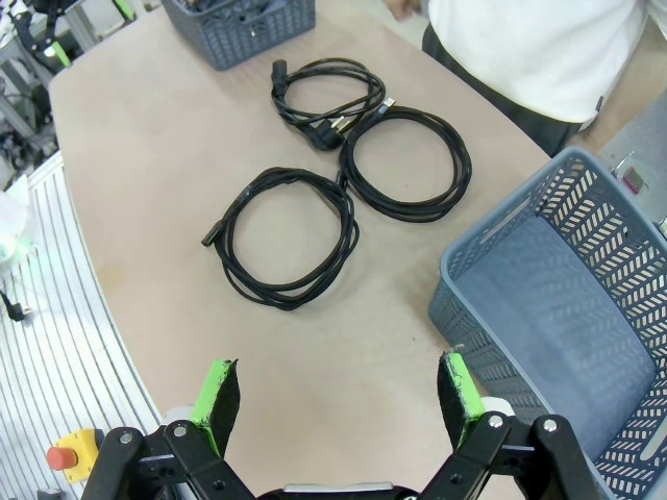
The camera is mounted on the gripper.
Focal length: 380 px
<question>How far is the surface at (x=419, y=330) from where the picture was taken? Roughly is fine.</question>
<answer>0.39 m</answer>
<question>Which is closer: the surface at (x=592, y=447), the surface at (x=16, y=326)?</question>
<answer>the surface at (x=592, y=447)</answer>
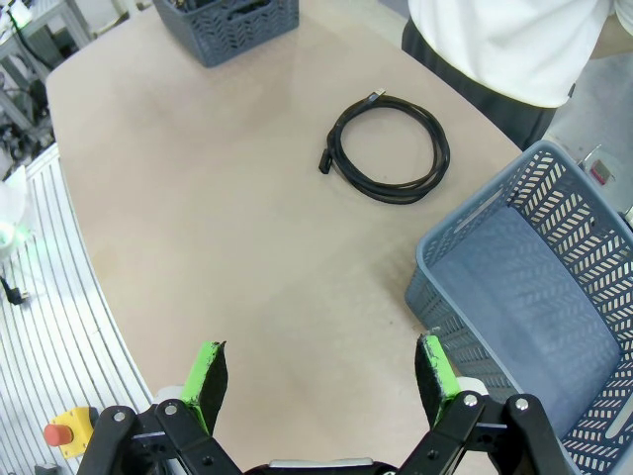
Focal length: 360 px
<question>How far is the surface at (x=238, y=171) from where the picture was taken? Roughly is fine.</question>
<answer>0.47 m</answer>
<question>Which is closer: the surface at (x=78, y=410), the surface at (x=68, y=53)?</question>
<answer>the surface at (x=78, y=410)</answer>
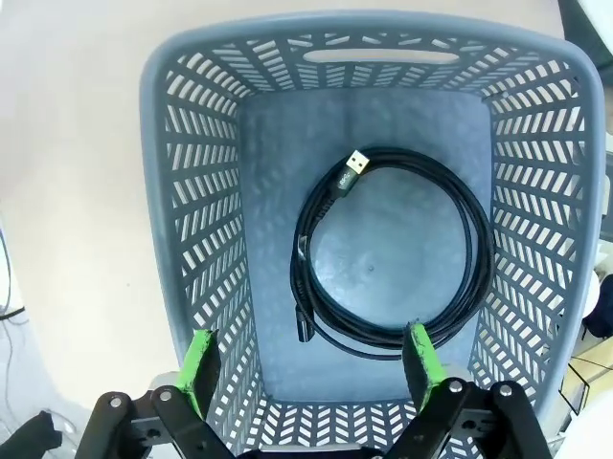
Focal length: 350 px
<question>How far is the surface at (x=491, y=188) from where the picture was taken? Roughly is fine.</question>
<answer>0.25 m</answer>
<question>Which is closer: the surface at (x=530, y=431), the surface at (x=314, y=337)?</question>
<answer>the surface at (x=530, y=431)</answer>
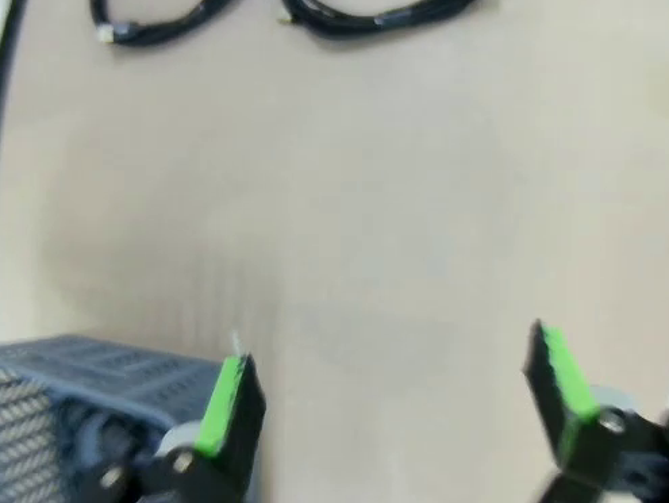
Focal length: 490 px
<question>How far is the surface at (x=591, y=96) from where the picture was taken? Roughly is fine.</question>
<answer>0.29 m</answer>
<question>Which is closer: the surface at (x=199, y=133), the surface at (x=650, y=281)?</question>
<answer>the surface at (x=650, y=281)</answer>
